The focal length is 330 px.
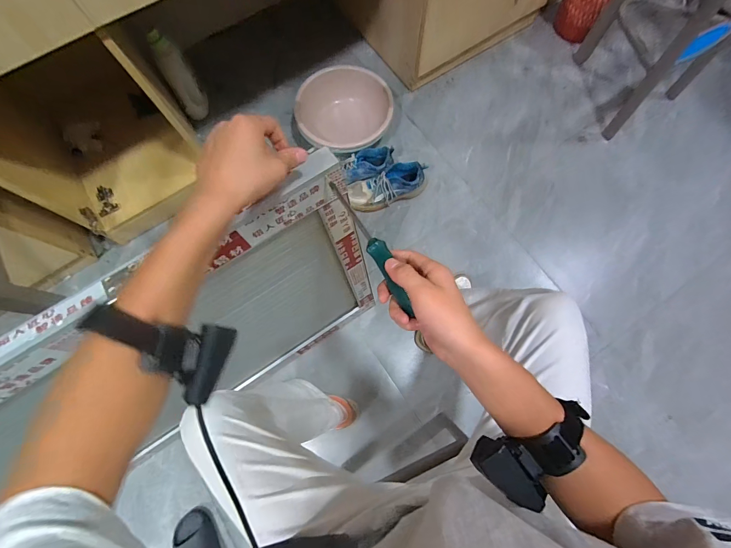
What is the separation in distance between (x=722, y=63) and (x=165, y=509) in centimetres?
218.6

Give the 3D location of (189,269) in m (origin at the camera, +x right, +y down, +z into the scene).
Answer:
(-0.143, -0.004, 0.271)

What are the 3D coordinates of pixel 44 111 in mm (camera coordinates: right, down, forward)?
(-906, -459, 941)

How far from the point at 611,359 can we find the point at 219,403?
104.8 cm

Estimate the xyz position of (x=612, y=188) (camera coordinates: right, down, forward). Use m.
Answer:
(0.841, -0.290, 1.135)

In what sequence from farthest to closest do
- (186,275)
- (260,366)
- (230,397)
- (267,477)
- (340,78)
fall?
(340,78) → (260,366) → (230,397) → (267,477) → (186,275)

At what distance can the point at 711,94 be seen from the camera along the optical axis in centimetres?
114.8

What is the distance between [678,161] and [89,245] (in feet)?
6.553

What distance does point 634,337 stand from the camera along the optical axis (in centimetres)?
97.9

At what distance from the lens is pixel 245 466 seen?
509mm

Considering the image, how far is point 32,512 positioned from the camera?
0.613 ft

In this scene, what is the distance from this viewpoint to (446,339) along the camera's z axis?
31.7cm

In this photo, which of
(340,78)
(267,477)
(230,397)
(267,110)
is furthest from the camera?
(267,110)

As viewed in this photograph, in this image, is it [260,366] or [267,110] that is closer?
[260,366]

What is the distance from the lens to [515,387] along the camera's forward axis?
0.308 meters

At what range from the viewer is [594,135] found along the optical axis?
1.163 m

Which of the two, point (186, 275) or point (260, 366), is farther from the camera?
point (260, 366)

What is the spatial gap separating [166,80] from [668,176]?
1.734 meters

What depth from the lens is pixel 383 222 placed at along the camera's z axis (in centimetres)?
109.5

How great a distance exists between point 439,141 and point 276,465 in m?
1.087

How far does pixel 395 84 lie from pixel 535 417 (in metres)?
1.314

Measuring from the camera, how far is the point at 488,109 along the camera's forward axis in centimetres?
124.3
